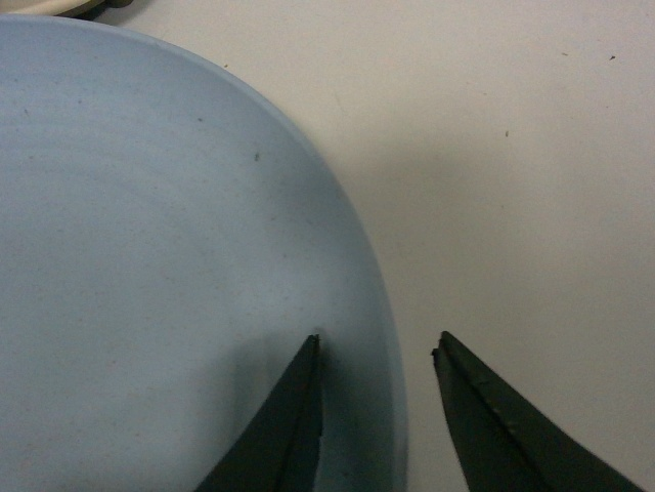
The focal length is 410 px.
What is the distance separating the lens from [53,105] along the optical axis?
0.411 feet

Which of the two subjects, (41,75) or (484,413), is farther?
(41,75)

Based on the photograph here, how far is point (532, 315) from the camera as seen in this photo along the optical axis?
0.121m

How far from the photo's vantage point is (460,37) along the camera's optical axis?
16.7 cm

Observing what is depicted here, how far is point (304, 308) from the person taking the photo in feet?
0.344

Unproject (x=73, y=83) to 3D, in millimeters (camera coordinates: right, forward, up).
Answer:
(-78, 123, 51)

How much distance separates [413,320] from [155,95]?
101 mm

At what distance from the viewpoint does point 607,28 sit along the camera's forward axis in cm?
17.2

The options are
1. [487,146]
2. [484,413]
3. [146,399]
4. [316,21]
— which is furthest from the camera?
[316,21]

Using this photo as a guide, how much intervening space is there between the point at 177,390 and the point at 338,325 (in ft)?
0.141

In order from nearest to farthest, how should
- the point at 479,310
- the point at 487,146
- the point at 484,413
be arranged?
the point at 484,413 → the point at 479,310 → the point at 487,146

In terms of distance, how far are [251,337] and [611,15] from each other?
0.201 meters

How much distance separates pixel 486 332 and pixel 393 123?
0.079 m

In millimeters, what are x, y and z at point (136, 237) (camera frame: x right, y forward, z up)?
(-54, 115, 4)

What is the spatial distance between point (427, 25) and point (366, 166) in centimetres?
7.8

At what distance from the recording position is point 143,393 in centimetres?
10.0

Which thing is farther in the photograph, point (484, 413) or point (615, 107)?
point (615, 107)

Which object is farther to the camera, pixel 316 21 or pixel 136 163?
pixel 316 21

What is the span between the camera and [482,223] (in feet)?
0.434

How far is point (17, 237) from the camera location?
0.373 feet

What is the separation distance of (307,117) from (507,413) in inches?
4.53

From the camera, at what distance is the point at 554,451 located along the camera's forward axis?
0.208ft

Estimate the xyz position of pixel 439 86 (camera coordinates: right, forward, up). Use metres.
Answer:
(0.043, 0.156, 0.063)
